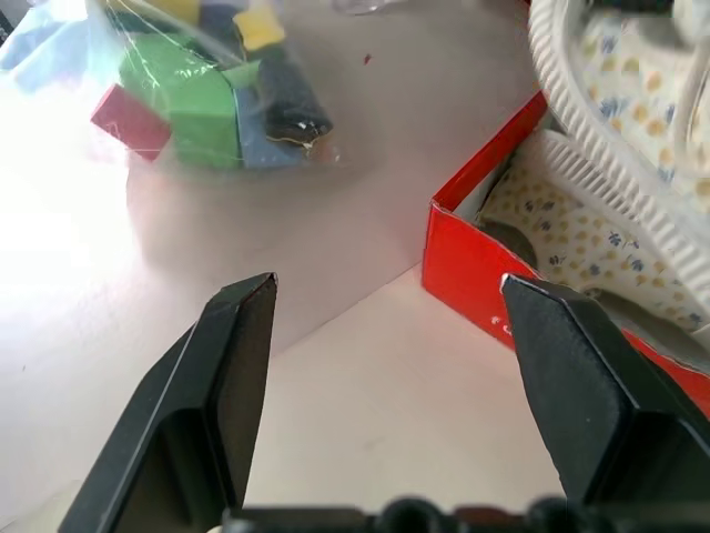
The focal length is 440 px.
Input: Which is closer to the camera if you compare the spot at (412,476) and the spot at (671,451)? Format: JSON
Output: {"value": "spot at (671,451)"}
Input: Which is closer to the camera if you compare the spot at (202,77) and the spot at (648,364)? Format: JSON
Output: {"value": "spot at (648,364)"}
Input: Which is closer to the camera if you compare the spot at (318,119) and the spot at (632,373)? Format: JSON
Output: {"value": "spot at (632,373)"}
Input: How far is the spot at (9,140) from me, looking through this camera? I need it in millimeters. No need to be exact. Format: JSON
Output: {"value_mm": 367}
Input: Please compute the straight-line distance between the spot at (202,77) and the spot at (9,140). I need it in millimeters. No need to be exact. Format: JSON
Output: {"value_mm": 206}
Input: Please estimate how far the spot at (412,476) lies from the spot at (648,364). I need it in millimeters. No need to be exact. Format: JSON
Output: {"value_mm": 165}
